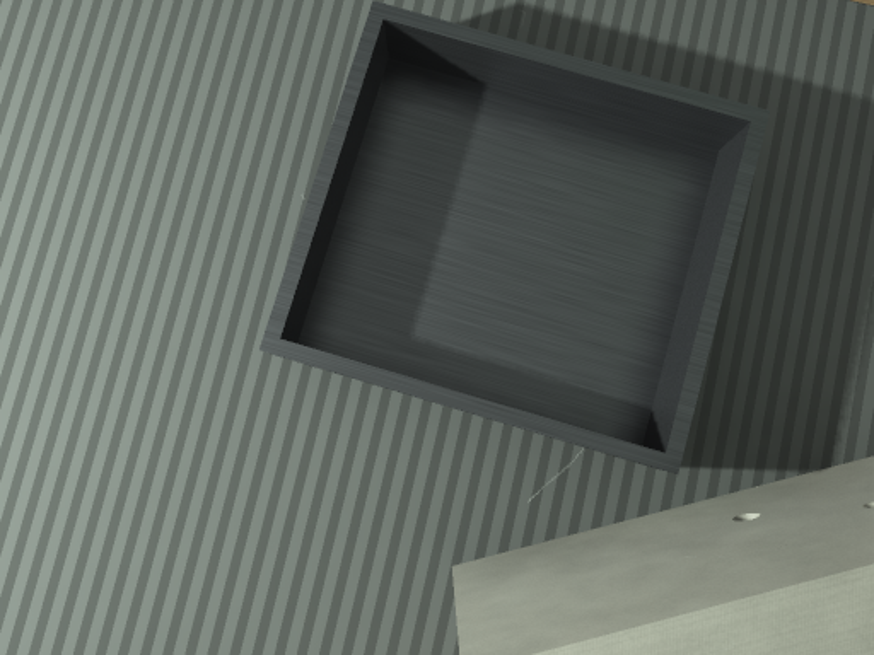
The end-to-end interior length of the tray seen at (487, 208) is 6.5 inches.
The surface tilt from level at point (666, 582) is 90°.
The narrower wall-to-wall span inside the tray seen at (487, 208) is 5.8 inches.
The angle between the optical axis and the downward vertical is 7°.
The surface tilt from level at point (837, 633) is 0°.
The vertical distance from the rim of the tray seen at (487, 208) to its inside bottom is 1.4 inches.
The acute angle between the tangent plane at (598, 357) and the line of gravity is 90°.
